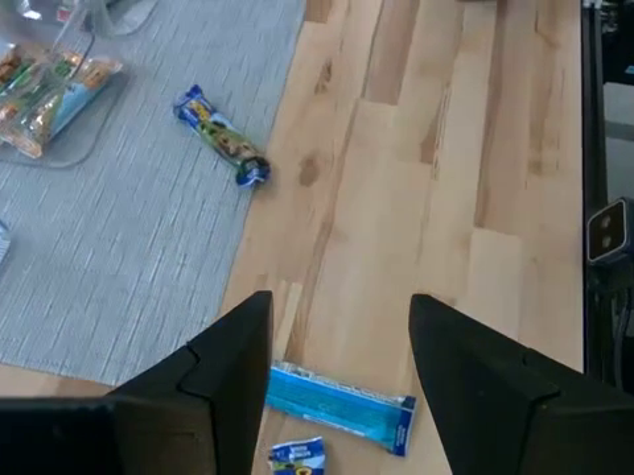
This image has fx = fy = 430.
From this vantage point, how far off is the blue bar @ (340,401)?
31.0 centimetres.

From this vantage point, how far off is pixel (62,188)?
40.1 centimetres.

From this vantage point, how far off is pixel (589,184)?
40.5 centimetres.

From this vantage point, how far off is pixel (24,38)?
48.0 centimetres.

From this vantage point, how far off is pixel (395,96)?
44.7 centimetres.

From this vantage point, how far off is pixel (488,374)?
7.3 centimetres.

